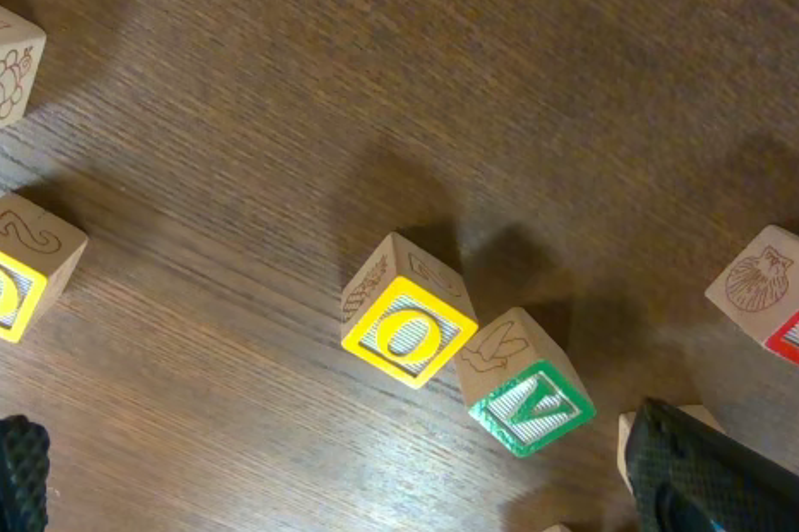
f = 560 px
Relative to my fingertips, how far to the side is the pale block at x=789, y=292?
Right 136 mm

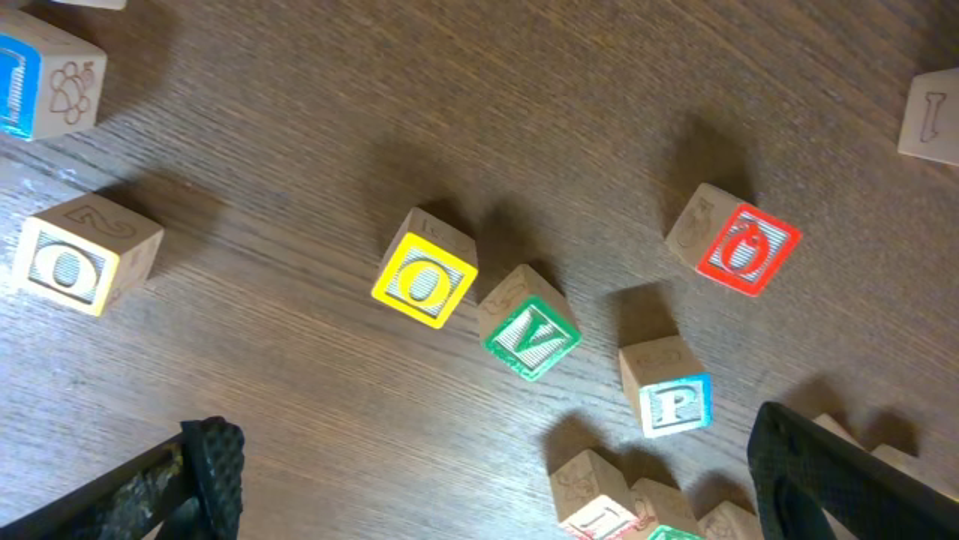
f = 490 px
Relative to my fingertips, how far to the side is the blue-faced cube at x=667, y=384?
Right 80 mm

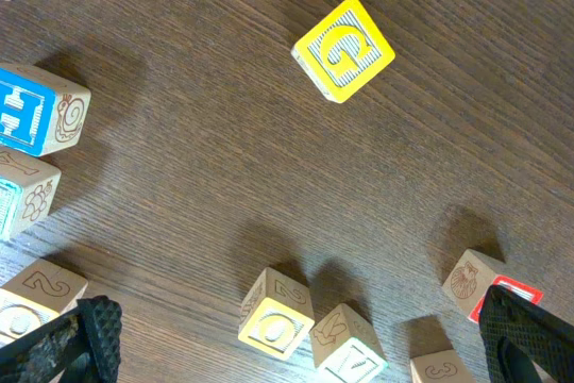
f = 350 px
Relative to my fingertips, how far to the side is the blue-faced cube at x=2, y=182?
Left 125 mm

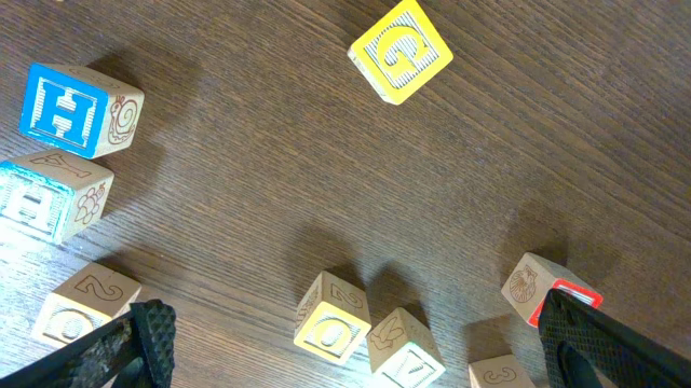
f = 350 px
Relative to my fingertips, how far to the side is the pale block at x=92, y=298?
Left 126 mm

